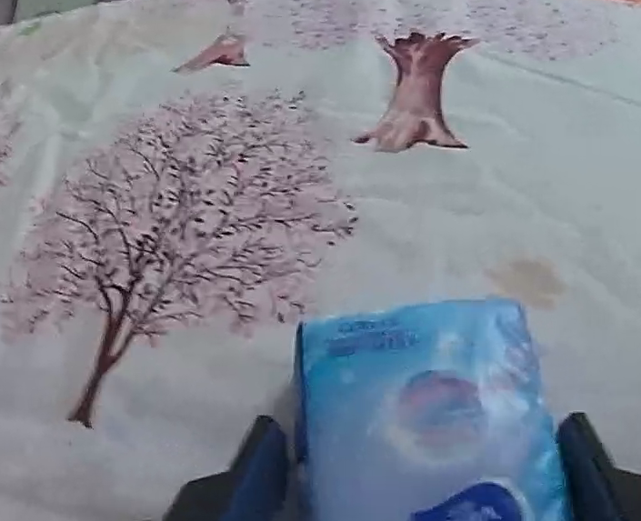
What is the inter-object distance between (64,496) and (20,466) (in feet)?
0.060

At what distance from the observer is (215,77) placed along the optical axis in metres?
0.247

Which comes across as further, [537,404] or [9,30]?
[9,30]

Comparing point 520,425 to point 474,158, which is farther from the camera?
point 474,158

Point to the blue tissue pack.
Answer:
(437, 482)

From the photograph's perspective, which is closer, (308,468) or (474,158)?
(308,468)

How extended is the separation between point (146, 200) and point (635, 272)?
6.47 inches

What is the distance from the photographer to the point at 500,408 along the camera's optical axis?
10.3cm

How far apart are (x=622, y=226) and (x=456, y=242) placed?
5.6 centimetres

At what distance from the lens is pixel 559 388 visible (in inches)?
5.01

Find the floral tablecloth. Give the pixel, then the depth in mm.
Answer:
(65,337), 157 mm

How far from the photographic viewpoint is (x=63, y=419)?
13.8 centimetres

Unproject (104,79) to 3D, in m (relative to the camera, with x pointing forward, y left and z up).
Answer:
(0.265, 0.115, 0.093)

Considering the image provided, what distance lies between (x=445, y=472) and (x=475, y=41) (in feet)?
0.711

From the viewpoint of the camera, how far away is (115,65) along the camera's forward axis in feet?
0.901

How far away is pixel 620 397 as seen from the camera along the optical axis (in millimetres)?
123

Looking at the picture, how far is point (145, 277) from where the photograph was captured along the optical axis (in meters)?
0.169

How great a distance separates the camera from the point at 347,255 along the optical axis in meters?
0.165

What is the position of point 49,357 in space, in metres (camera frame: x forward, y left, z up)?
(0.152, 0.082, -0.027)
